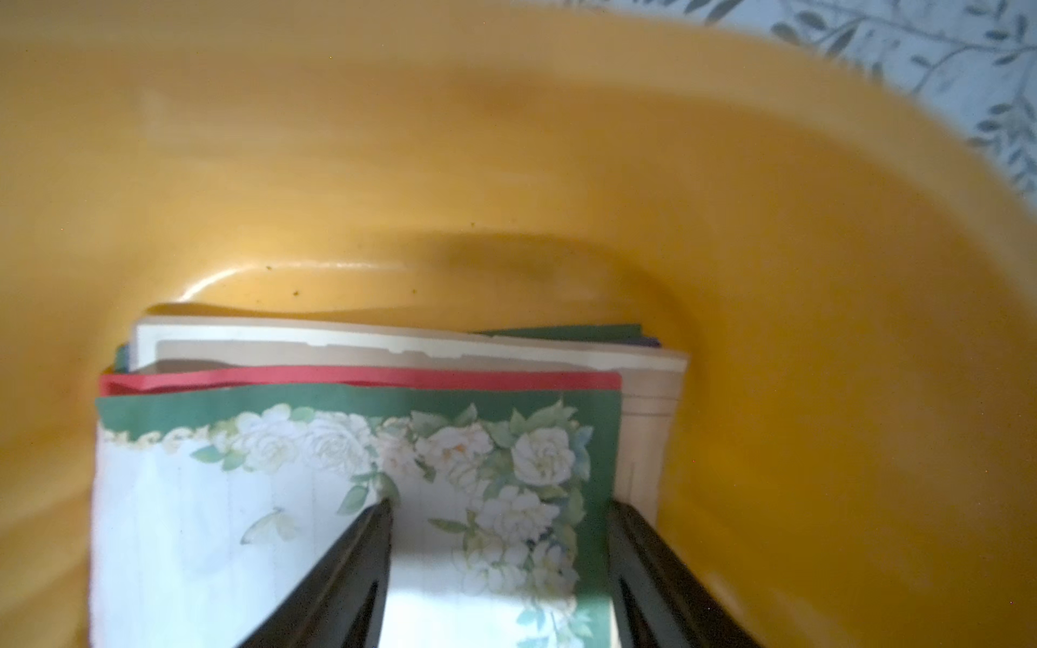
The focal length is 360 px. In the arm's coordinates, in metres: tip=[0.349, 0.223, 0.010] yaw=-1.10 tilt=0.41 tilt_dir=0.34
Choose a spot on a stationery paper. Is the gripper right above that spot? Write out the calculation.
Stationery paper: at (239, 476)
Going straight down, the gripper lands at: (506, 526)
Gap right in the image ≈ -0.062 m
Gap up in the image ≈ 0.017 m
Image right, in the arm's axes = (cos(yaw), sin(yaw)) = (cos(-1.10), sin(-1.10)) = (0.454, -0.891)
Image up, in the arm's axes = (-sin(yaw), cos(yaw)) = (0.891, 0.454)
Move = gap right * image right + gap up * image up = -0.062 * (0.454, -0.891) + 0.017 * (0.891, 0.454) = (-0.013, 0.063) m
Goal = tip + move = (0.349, 0.223) + (-0.013, 0.063) = (0.336, 0.286) m
Distance to move = sqrt((-0.013)^2 + 0.063^2) = 0.064 m
Lined up (within 0.02 m)? 0.064 >= 0.02, so no
